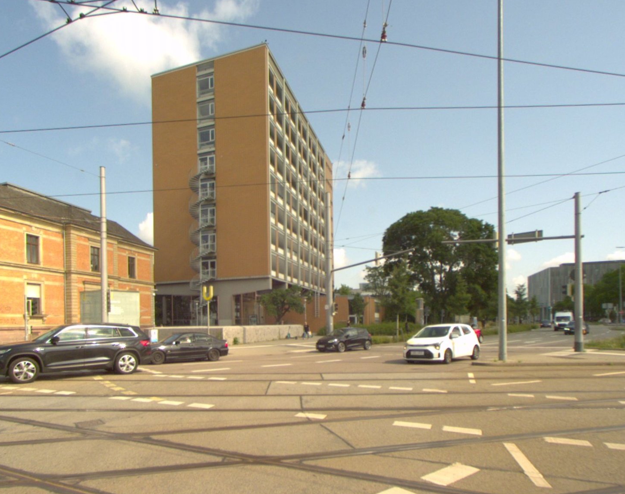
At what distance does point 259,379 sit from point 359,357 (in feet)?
30.2

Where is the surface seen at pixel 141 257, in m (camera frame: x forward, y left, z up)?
(44.42, 20.07, -1.15)

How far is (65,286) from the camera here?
110 ft

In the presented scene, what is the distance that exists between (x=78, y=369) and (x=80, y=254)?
29.1 meters

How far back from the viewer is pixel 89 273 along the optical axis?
35.4 metres

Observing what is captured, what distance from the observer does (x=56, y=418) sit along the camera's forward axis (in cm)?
618

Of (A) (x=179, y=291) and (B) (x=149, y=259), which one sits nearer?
(B) (x=149, y=259)

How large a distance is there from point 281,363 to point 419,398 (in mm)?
8881

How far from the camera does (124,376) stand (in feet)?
36.2

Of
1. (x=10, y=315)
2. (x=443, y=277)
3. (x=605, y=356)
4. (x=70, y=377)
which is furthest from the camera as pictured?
(x=443, y=277)

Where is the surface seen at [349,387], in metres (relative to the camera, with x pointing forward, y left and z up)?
(9.23, -0.88, -3.38)

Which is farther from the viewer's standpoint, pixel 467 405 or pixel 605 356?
pixel 605 356

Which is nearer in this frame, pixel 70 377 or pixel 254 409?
pixel 254 409

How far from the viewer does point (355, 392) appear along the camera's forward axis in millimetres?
8636

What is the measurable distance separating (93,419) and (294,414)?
3583mm

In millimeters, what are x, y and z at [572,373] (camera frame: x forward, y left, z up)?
(11814, -7461, -3710)

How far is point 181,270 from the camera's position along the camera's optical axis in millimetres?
54501

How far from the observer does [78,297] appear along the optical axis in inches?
1334

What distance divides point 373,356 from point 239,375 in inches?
369

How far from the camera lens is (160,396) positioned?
8261 millimetres

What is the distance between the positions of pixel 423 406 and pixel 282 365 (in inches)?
377

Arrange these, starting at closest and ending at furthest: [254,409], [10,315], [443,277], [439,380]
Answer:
[254,409] → [439,380] → [10,315] → [443,277]

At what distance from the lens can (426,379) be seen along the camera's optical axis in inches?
417
